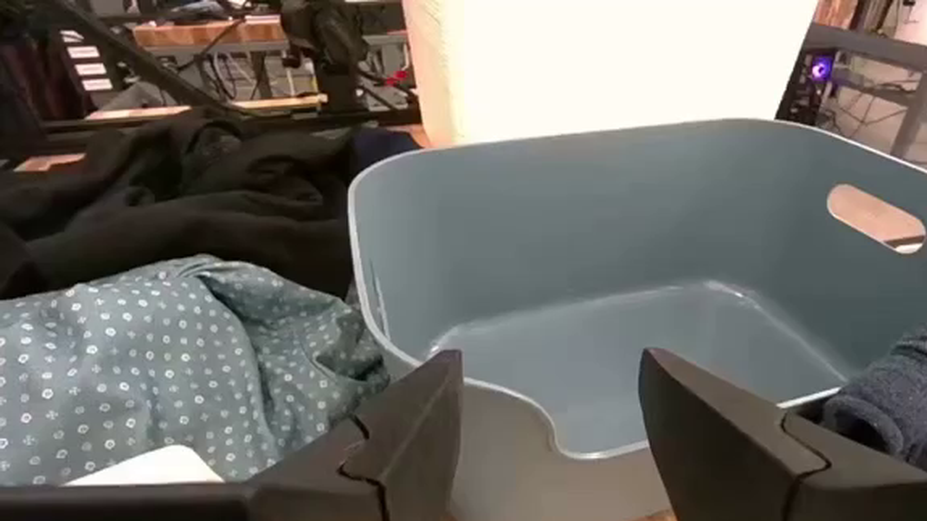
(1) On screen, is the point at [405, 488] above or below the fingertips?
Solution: The point at [405, 488] appears below the fingertips in the camera image.
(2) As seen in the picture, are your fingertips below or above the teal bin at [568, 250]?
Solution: In the picture, the fingertips are below the teal bin at [568, 250].
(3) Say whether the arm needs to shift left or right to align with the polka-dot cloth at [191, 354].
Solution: Relative to my fingers, the polka-dot cloth at [191, 354] is on my left.
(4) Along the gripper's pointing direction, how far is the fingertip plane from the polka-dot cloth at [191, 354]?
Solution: The approach depth from the fingertips to the polka-dot cloth at [191, 354] is about 123 millimeters.
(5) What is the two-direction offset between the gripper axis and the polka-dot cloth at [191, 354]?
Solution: To line the gripper up with the polka-dot cloth at [191, 354] in its own frame, it should move 162 millimeters left and 58 millimeters down.
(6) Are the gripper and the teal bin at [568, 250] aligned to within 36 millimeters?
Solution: nope
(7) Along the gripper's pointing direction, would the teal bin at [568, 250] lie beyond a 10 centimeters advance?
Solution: yep
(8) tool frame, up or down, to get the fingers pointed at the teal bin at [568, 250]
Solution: To aim directly at the teal bin at [568, 250], the end effector must shift, in its own frame, down.
